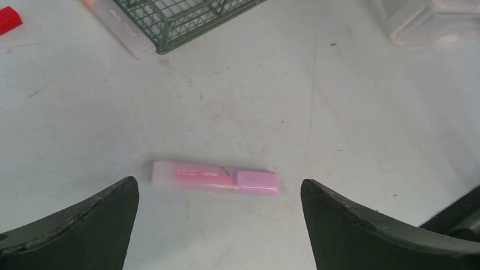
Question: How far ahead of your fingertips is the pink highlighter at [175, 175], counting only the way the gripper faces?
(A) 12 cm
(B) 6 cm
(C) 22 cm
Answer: B

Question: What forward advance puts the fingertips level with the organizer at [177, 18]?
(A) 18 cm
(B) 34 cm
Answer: A

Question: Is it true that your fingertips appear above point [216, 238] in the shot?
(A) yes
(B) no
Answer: A

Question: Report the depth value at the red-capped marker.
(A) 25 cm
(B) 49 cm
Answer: A

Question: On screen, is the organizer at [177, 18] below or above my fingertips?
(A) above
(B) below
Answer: A

